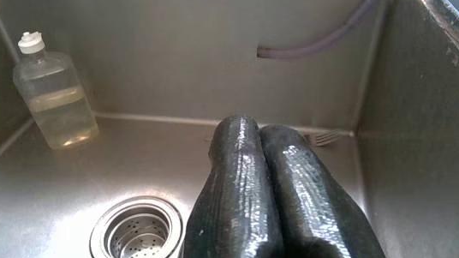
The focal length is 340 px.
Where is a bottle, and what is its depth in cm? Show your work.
Location: (51, 94)
Edge pixels: (23, 33), (78, 142)
Size in pixels = sqrt((78 - 23)^2 + (142 - 33)^2) = 122 px
Actual size ≈ 16.8 cm
Depth = focal length * actual size / size in pixels = 340 * 16.8 / 122 = 46.8 cm
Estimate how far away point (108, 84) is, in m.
0.54
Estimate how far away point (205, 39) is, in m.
0.45
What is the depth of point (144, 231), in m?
0.42
